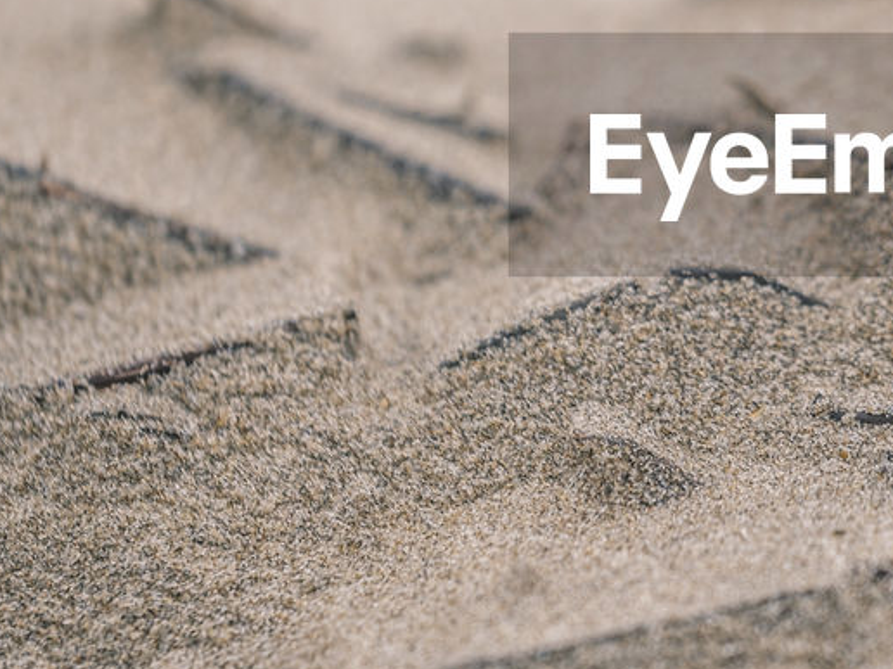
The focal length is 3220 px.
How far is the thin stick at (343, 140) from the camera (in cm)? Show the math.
Edge pixels: (183, 68), (501, 215)
Real size: about 6.1 cm
Apparent size = sqrt((501 - 183)^2 + (215 - 68)^2) = 350 px
Depth = focal length * real size / apparent size = 3220 * 6.1 / 350 = 56.1 cm
